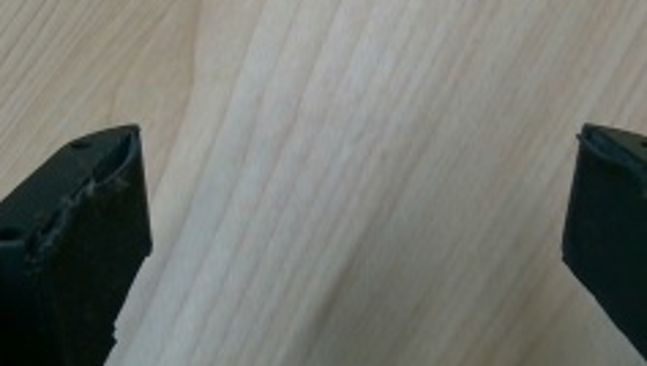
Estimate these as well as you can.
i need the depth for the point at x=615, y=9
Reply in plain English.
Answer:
Somewhere near 0.134 m.
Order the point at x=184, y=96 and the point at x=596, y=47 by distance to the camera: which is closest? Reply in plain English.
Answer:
Pretty sure it's the point at x=596, y=47.
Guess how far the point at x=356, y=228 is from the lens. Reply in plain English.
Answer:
It's roughly 0.135 m from the lens.
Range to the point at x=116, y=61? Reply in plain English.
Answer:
Close to 0.169 m.
